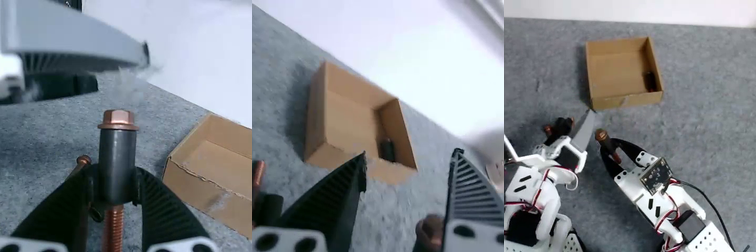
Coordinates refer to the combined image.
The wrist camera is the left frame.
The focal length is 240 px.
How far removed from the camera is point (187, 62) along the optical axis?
19.93 inches

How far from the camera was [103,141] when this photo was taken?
11.0 centimetres

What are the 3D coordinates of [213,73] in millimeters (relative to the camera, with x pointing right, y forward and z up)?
(176, 473, 104)

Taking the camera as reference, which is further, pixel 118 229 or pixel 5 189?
pixel 5 189

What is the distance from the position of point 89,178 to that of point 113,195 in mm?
14

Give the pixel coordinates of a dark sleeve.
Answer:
[117,155]

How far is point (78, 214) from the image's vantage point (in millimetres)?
86

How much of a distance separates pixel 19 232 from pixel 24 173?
9.31 inches

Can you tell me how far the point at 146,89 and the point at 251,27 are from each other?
0.796 ft

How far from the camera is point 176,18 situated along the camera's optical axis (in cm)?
49.5

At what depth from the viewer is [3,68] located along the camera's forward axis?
0.092m

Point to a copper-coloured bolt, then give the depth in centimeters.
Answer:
(118, 118), 11.2 centimeters

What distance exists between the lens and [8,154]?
12.46 inches

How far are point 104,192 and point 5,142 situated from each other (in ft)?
0.918

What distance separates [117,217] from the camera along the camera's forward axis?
11.1 cm

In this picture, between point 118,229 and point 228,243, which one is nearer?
point 118,229

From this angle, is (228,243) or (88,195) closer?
(88,195)

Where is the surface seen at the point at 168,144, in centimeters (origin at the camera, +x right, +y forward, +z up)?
(6.9, 38.1, -2.9)

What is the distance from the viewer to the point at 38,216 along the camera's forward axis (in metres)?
0.081
